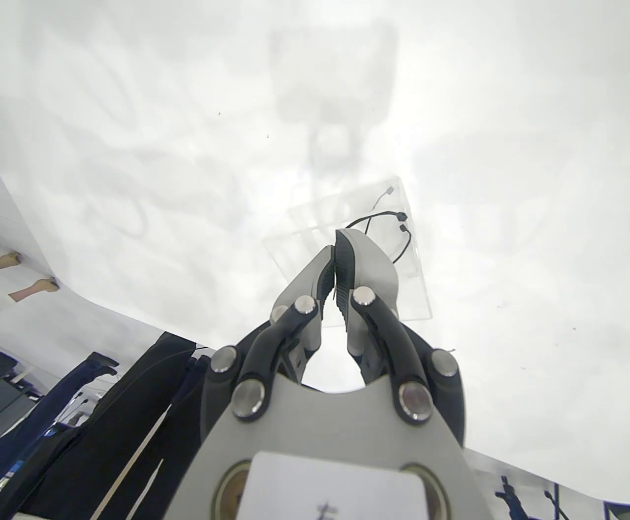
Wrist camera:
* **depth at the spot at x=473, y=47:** 10.5 centimetres
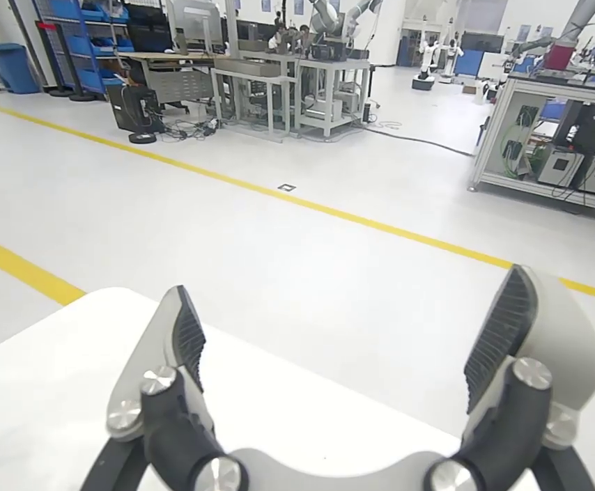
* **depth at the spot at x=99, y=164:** 302.3 centimetres
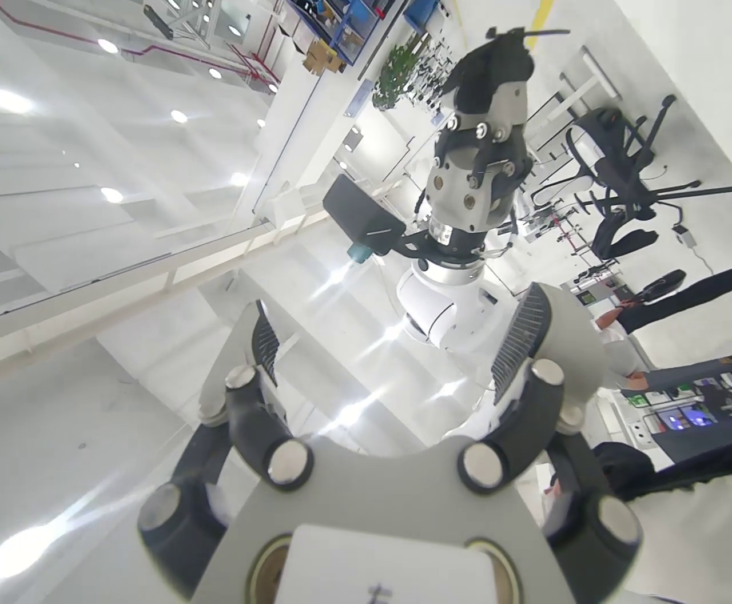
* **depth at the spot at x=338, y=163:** 708.7 centimetres
